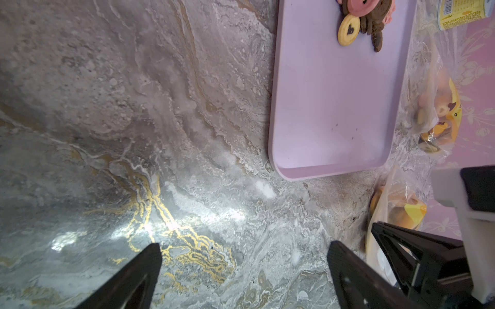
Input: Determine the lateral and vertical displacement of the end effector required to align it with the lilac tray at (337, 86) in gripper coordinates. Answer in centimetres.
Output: right 11.7 and up 5.8
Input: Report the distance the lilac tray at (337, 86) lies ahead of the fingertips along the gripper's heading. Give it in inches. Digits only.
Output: 6.6
